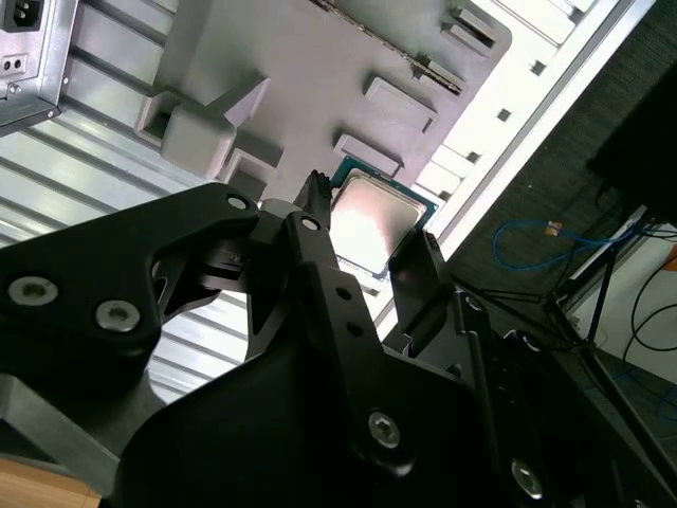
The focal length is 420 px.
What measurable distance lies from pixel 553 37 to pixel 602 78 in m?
1.011

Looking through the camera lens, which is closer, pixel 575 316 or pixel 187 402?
pixel 187 402

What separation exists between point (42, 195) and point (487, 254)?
127.4 cm

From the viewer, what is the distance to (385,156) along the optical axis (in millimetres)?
334

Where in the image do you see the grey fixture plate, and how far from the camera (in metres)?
[317, 62], 0.307 metres

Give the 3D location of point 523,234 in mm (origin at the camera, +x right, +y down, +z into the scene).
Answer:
(599, -56, 1347)

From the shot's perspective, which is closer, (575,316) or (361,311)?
(361,311)

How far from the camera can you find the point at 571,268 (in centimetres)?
138.1

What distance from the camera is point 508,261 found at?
140.2 centimetres

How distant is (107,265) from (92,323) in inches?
0.54

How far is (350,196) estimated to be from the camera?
14.2 cm

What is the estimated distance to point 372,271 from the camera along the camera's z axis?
158 millimetres

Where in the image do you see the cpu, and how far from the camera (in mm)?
[373,222], 147 mm

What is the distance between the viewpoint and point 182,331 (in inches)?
17.78

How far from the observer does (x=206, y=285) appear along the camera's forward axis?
107 millimetres

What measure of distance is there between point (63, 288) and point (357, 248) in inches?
3.96

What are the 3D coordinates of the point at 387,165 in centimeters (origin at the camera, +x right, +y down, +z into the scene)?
(4.0, -6.9, 33.7)

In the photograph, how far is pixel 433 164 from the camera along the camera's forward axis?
35.3 centimetres

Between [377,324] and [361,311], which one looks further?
[377,324]
